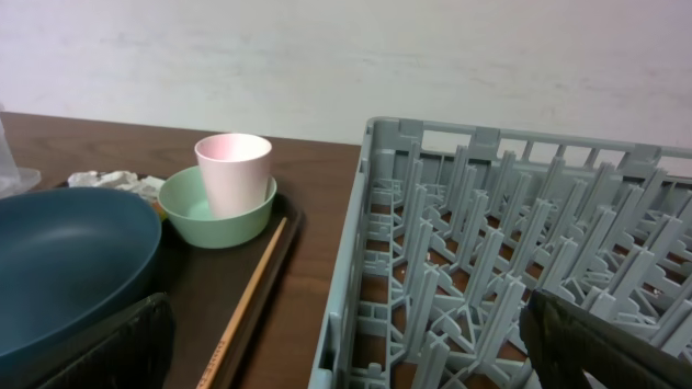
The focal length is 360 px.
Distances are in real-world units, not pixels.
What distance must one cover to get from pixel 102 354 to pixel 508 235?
392 millimetres

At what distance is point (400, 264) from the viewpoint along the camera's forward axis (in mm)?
341

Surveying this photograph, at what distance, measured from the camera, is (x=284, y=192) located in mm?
466

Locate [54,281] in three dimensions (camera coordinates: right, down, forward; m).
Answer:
(-0.254, 0.076, 0.305)

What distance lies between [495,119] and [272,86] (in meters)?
0.360

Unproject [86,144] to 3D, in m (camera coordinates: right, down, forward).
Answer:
(-0.410, -0.079, 0.551)

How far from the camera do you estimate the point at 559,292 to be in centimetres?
30.8

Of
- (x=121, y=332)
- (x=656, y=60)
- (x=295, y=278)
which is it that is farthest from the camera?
(x=656, y=60)

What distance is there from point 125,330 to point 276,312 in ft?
0.764

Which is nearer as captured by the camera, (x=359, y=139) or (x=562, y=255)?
(x=562, y=255)

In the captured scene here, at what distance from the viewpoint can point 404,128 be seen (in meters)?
0.446

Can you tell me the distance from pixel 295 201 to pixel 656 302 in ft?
1.241

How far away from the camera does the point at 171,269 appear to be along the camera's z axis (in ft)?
1.080

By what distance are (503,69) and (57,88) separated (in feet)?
2.454

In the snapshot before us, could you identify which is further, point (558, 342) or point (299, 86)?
point (299, 86)

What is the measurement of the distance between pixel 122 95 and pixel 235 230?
43.8 centimetres

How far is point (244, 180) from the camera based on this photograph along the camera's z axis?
0.345 m

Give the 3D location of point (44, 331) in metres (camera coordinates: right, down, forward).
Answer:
(-0.227, 0.103, 0.264)

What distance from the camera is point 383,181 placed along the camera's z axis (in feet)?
1.534

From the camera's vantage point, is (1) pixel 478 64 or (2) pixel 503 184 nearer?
(2) pixel 503 184

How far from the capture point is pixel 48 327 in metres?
0.268

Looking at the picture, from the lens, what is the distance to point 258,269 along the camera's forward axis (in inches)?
12.96

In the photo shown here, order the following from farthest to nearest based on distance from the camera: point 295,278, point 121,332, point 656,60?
point 656,60, point 295,278, point 121,332
